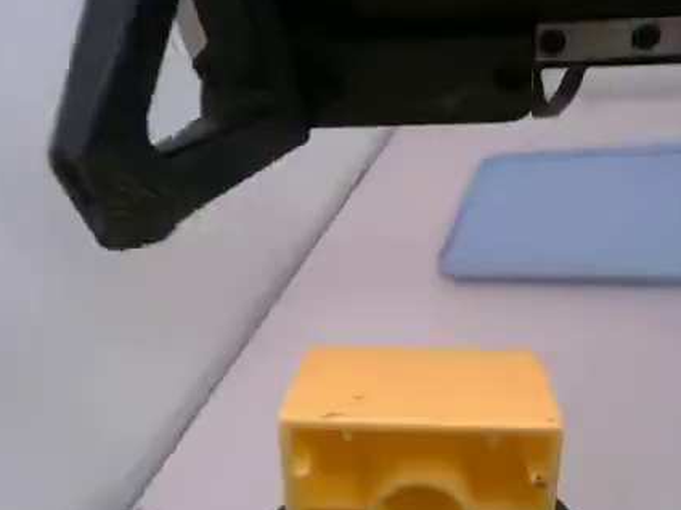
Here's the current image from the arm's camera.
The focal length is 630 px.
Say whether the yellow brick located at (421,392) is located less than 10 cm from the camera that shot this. Yes
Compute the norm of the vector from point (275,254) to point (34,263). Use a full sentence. Point (275,254) and point (34,263) are 30.5 cm apart.
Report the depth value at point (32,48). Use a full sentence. The camera sees point (32,48) at a depth of 49.0 cm.
